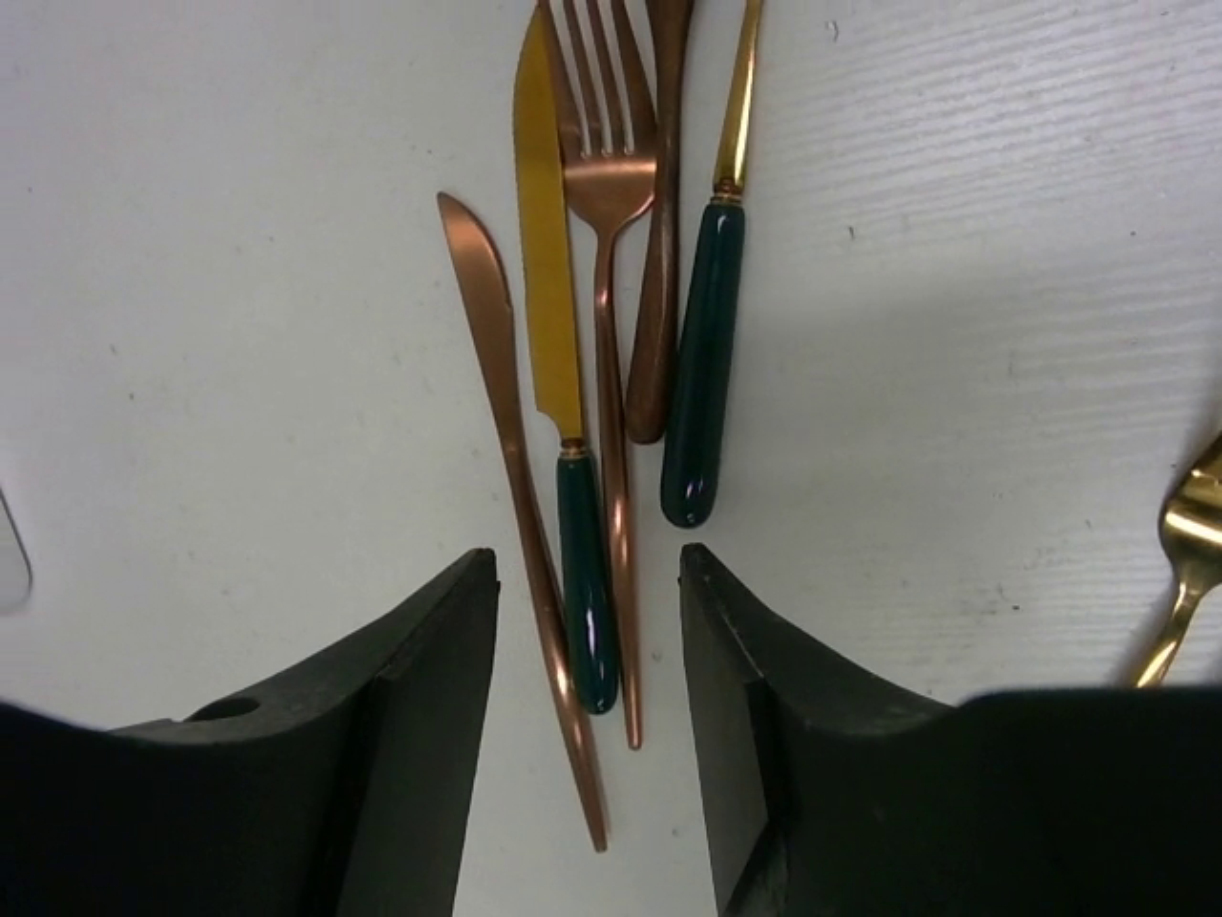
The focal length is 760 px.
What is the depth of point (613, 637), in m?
0.227
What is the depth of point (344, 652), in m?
0.093
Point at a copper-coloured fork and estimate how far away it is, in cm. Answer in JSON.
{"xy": [608, 163], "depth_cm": 19.2}
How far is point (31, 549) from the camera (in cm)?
34.6
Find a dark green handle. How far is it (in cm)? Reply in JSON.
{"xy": [707, 348], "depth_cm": 19.2}
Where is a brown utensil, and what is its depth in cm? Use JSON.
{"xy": [478, 262], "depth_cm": 21.6}
